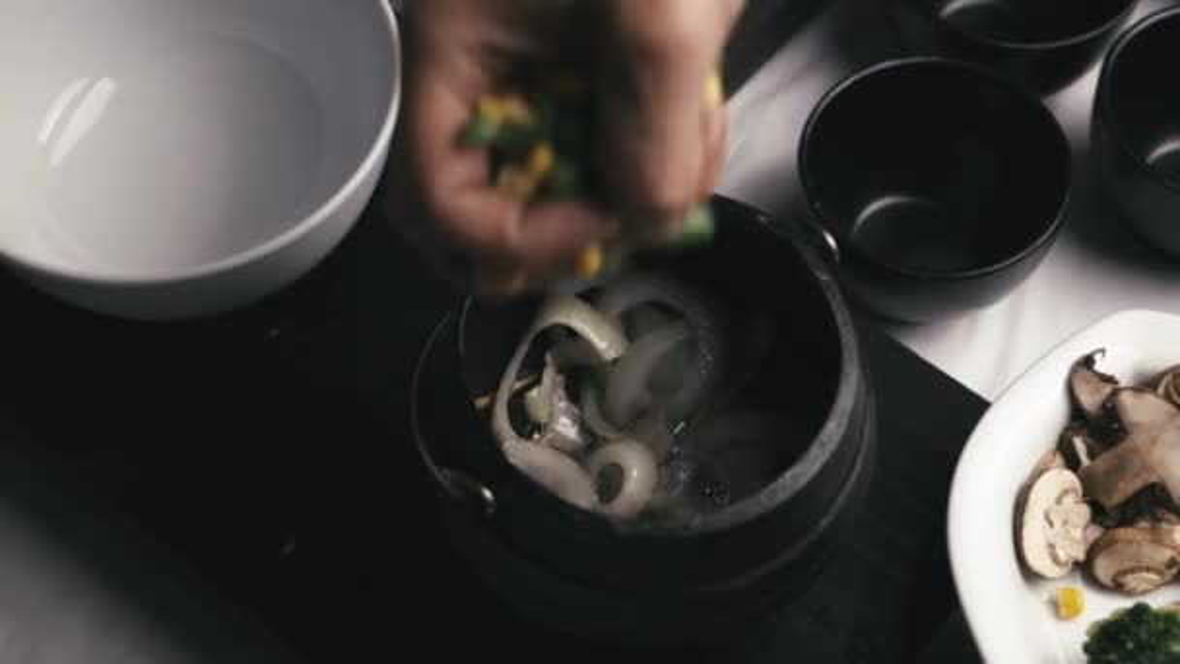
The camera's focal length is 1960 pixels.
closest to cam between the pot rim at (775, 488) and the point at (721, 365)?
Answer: the pot rim at (775, 488)
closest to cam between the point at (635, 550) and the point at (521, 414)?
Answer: the point at (635, 550)
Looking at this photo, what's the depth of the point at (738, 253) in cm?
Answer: 81 cm
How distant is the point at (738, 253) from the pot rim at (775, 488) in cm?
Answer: 13 cm
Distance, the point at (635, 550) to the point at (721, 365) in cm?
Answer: 14 cm
